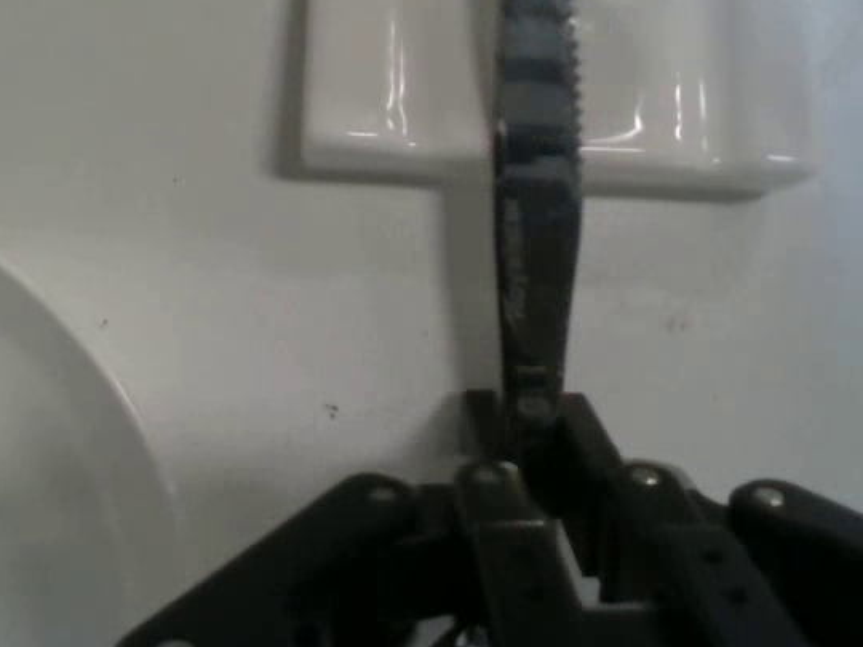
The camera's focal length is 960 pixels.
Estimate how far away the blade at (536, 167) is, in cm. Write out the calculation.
Actual span ≈ 1.5 cm
Endpoints: (495, 168), (578, 166)
Span in pixels = √((578 - 495)² + (168 - 166)²) = 83 px
Depth = focal length × actual span / span in pixels = 960 × 1.5 / 83 = 17.3 cm
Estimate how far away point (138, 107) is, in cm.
19.7
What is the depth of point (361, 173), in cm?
19.9
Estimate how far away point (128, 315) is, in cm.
19.4
